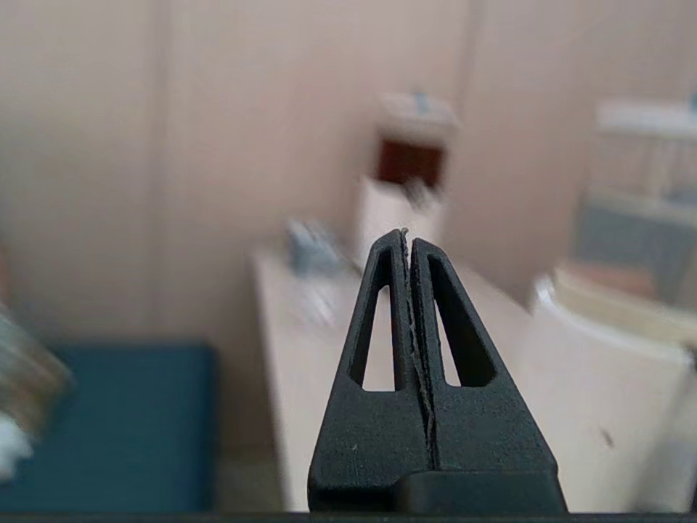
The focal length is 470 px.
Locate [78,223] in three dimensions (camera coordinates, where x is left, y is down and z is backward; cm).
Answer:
(70.5, -9.9, -124.8)

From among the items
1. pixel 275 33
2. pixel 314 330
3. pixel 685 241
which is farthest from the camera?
pixel 275 33

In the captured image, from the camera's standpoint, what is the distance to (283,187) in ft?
4.41

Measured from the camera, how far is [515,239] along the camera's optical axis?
159.2 centimetres

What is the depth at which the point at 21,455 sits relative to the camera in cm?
90.5

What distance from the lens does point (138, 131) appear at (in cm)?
119.8

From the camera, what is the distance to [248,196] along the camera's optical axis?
52.40 inches

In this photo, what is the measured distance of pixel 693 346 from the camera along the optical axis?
393mm

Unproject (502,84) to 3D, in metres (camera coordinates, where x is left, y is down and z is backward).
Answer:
(-0.456, -0.523, -1.389)

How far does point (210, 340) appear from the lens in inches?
57.84

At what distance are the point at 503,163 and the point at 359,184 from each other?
470mm

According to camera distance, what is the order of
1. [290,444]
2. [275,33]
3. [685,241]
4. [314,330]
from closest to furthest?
[685,241]
[290,444]
[314,330]
[275,33]

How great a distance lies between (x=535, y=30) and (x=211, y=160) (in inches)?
39.04

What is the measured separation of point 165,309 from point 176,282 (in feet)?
0.30

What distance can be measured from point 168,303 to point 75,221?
330mm

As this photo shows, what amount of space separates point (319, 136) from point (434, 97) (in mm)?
353

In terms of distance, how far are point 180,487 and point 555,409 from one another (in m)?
0.73

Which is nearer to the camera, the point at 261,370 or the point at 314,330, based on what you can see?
the point at 314,330

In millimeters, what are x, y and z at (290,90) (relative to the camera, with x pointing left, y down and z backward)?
(152, -449, -1250)

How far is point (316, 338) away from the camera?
83.9cm

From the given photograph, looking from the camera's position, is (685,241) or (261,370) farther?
(261,370)

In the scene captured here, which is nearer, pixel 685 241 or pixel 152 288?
pixel 685 241

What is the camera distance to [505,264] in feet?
5.31
